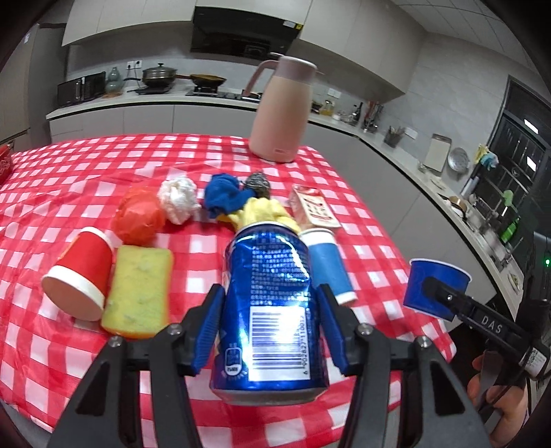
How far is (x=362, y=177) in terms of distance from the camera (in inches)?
68.94

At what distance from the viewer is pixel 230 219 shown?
0.286m

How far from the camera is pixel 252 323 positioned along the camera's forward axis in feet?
0.298

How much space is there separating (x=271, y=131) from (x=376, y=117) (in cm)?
236.7

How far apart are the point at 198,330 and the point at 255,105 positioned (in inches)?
67.84

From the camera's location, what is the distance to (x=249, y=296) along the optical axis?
0.331 ft

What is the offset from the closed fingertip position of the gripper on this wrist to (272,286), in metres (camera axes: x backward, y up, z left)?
(0.026, 0.009, -0.002)

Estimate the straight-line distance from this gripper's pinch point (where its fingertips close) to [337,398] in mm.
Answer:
145

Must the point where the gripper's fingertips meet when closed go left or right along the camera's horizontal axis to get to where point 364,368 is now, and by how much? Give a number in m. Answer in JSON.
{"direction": "right", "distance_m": 0.033}

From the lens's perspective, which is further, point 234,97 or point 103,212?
point 234,97

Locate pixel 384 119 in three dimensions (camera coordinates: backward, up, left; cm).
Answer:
(-197.3, 139.5, -140.1)

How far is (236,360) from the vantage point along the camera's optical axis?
79mm

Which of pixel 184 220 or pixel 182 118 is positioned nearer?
pixel 184 220

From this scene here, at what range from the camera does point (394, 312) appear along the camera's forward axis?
0.247 metres

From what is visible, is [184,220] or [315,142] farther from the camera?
[315,142]

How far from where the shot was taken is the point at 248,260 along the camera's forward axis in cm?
11.5

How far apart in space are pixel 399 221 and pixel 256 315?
1629 millimetres

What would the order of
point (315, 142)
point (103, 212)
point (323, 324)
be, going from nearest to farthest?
point (323, 324) < point (103, 212) < point (315, 142)

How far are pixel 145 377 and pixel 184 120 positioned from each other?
5.557 ft

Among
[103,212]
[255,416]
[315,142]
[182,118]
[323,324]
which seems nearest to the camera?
[323,324]

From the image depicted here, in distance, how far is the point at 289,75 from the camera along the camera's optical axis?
35.9 centimetres

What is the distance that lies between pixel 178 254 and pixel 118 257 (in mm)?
76

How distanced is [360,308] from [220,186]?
0.243 m

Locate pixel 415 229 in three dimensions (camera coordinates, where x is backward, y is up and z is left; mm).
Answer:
(-1226, 36, -1042)

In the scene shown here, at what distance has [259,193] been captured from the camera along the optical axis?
1.035 ft

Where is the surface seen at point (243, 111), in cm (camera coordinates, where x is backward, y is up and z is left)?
(-143.5, 96.2, 19.2)

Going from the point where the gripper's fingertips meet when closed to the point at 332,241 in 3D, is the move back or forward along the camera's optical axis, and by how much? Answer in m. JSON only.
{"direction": "forward", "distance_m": 0.100}
